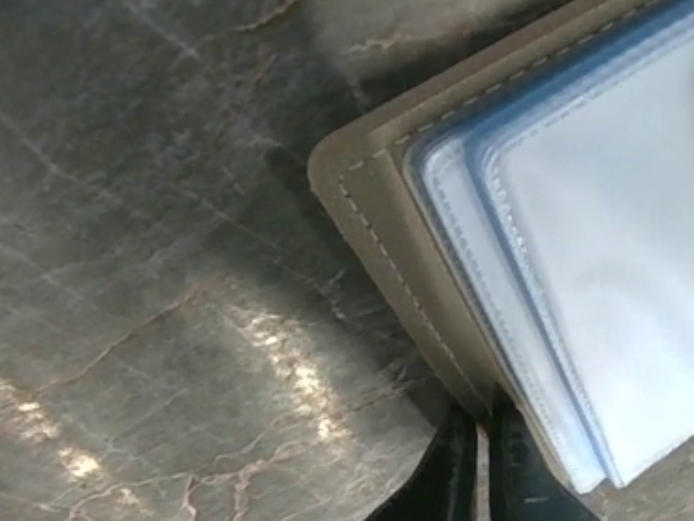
Pick the farther one: the surface at (x=636, y=260) or the surface at (x=2, y=15).
the surface at (x=636, y=260)
Looking at this photo, what's the depth of the light blue sleeve at (x=627, y=228), in mm?
approx. 107 millimetres
How much deeper does the surface at (x=311, y=271) sit in the image than the surface at (x=678, y=36), in mm?
approx. 23 millimetres
The surface at (x=170, y=243) — depth, in mm?
approx. 106 millimetres
Checking: how far is the surface at (x=433, y=215) from my camera right now, in mm?
approx. 101 millimetres
